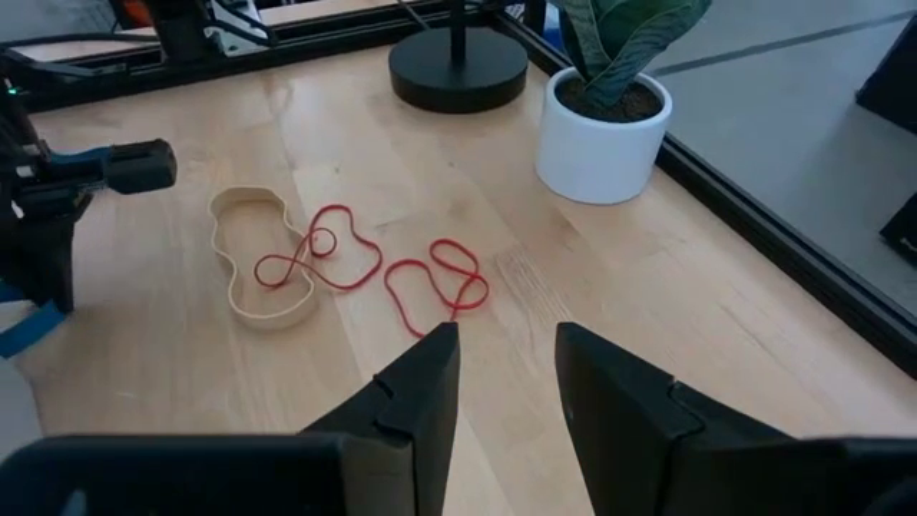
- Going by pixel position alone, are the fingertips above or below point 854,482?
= above
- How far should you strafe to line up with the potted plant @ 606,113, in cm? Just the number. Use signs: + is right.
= +10.1
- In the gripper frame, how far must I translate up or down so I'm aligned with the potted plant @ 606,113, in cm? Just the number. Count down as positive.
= -3.7
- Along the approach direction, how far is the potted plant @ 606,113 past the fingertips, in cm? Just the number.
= 27.5
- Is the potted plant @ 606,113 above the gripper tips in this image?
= yes
